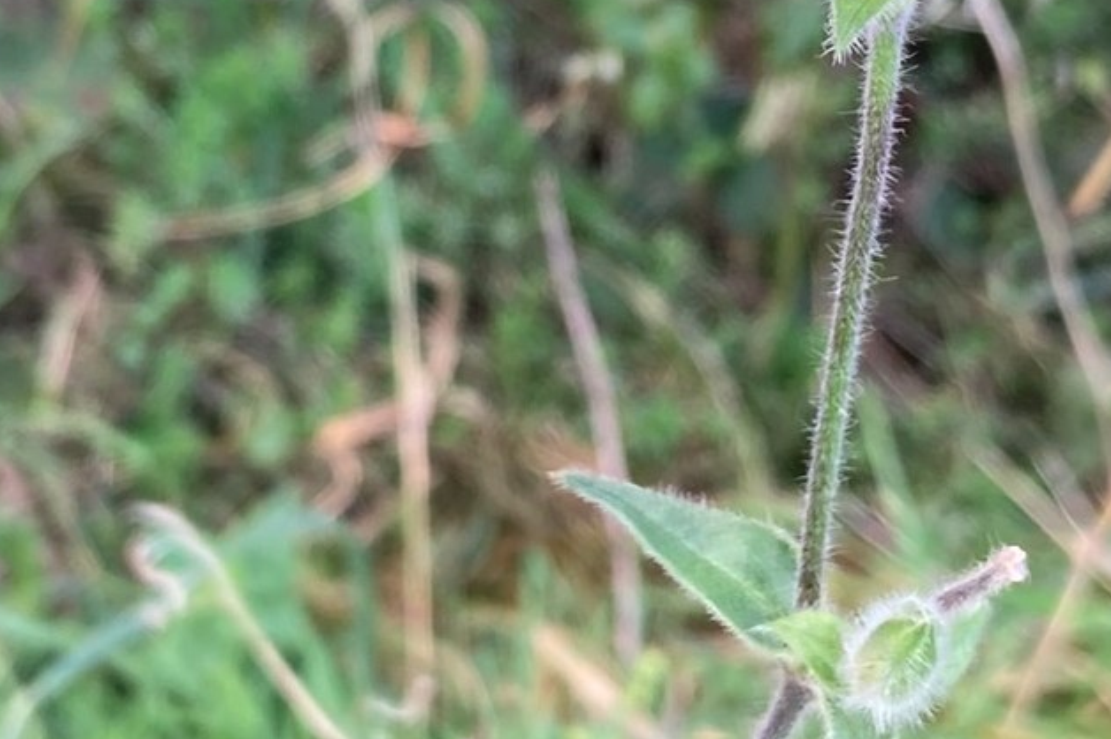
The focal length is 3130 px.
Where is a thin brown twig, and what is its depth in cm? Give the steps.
Position in the image: (593, 402)
Opposite edges: (544, 167), (634, 658)
Span in the image = √((634 - 544)² + (658 - 167)²) = 499 px
Real span ≈ 6.3 cm
Depth = focal length × real span / span in the image = 3130 × 6.3 / 499 = 39.5 cm
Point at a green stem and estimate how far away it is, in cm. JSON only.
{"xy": [816, 548], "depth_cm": 23.9}
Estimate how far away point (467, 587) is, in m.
0.406
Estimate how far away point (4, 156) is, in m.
0.433
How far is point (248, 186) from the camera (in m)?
0.420
